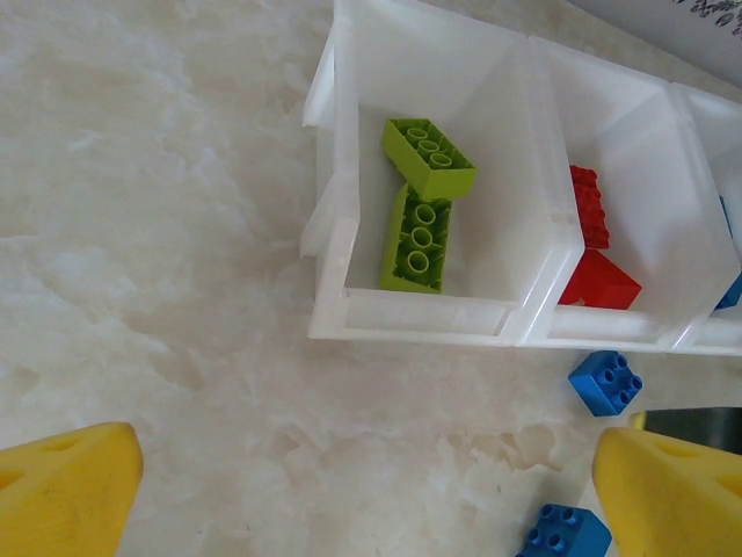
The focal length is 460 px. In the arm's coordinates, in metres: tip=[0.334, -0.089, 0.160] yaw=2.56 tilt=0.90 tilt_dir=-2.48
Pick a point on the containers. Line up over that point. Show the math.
Containers: at (406, 317)
Where the gripper would land: (250, 456)
Offset right in the picture ≈ 0.064 m
Offset up in the picture ≈ 0.066 m
Picture right, in the arm's axes = (cos(yaw), sin(yaw)) = (cos(2.56), sin(2.56)) = (-0.836, 0.549)
Picture up, in the arm's axes = (-sin(yaw), cos(yaw)) = (-0.549, -0.836)
Move = offset right × picture right + offset up × picture up = 0.064 × (-0.836, 0.549) + 0.066 × (-0.549, -0.836) = (-0.090, -0.020) m
New position = tip + move = (0.334, -0.089) + (-0.090, -0.020) = (0.244, -0.109) m
Distance to move = √((-0.090)² + (-0.020)²) = 0.092 m
Lined up to begin with (within 0.02 m)? 0.092 ≥ 0.02, so no
